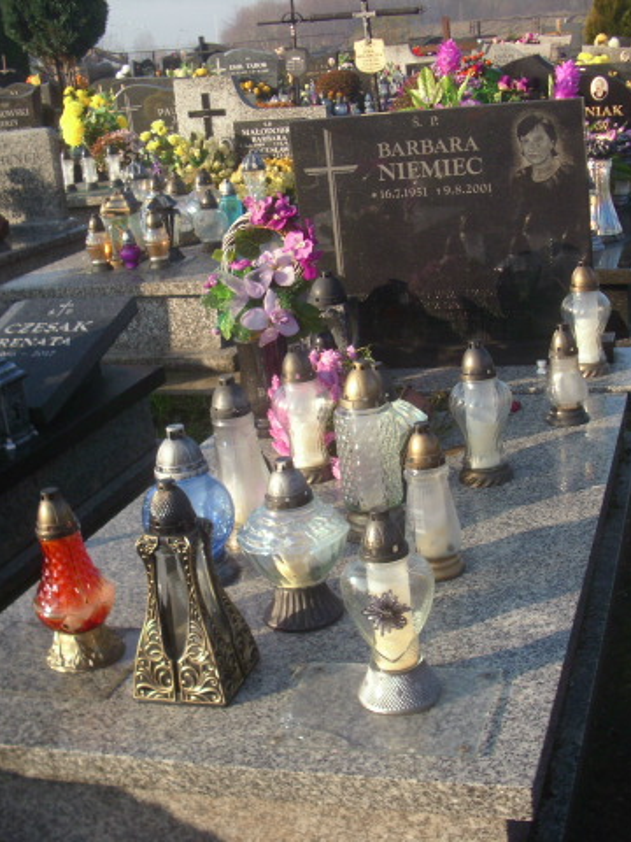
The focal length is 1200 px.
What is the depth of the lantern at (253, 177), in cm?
525.1
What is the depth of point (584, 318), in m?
3.127
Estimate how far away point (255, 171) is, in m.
5.194
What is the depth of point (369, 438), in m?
2.223
